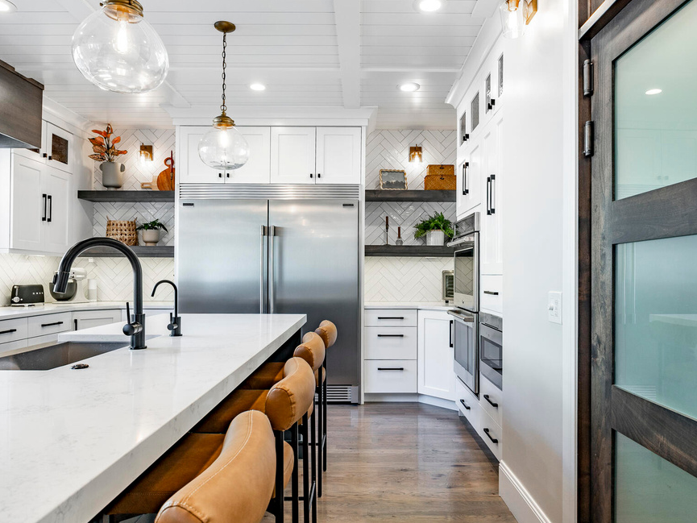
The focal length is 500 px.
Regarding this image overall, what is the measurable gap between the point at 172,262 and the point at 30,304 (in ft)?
4.10

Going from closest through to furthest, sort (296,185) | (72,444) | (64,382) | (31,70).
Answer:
(72,444), (64,382), (31,70), (296,185)

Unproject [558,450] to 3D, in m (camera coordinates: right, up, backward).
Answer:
(0.75, -0.67, -1.76)

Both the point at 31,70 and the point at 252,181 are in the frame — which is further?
the point at 252,181

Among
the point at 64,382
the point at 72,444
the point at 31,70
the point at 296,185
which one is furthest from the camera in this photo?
the point at 296,185

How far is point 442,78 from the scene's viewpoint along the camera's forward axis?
362cm

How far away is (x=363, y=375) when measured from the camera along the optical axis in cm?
427

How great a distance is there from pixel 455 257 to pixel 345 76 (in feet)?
5.26

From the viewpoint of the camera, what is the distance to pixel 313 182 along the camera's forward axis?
4333 millimetres

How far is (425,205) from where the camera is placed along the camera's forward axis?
4.89 metres

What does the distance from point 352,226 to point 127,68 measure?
2759 millimetres

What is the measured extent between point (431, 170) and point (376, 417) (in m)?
2.28

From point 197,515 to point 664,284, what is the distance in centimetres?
124

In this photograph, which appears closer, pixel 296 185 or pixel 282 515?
pixel 282 515

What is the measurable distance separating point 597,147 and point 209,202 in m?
3.36

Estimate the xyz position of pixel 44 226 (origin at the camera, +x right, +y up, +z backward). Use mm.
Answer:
(-2567, 300, -4232)

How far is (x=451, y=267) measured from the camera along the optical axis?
4811 mm

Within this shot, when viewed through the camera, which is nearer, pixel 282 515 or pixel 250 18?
pixel 282 515

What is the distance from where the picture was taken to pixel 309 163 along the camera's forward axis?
4333 millimetres

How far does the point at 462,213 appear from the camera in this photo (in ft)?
12.6

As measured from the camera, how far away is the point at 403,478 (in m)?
2.64

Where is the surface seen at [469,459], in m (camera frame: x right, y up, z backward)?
(0.72, -1.18, -2.93)

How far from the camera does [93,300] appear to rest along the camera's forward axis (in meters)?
4.87
